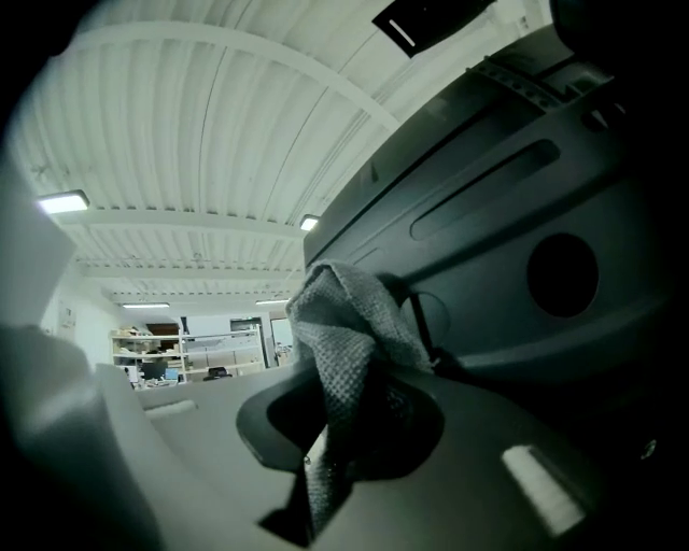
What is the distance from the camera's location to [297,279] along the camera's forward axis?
3.922 m

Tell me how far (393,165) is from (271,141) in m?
1.462

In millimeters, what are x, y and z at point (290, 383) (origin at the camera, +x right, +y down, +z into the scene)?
(-27, 51, 66)

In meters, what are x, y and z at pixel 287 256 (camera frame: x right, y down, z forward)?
(-1.107, -0.373, 2.970)

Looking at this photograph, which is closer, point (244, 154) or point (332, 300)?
point (332, 300)

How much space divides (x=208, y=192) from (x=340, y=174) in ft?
4.634

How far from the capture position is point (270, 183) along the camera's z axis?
4.786ft

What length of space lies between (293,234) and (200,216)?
3.889ft

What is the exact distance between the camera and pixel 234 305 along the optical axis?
151.80 inches

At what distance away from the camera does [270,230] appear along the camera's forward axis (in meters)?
1.968

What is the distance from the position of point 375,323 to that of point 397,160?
22.6 cm

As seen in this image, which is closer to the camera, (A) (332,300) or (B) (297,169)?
(A) (332,300)

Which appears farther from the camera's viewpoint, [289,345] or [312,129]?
[289,345]

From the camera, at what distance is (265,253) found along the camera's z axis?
104.79 inches

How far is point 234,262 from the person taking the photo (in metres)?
2.620

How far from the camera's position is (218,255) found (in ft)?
7.509

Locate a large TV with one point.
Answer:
[506,214]

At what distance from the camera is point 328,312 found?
0.096m

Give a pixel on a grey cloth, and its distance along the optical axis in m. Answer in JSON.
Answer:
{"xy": [342, 342], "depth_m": 0.078}
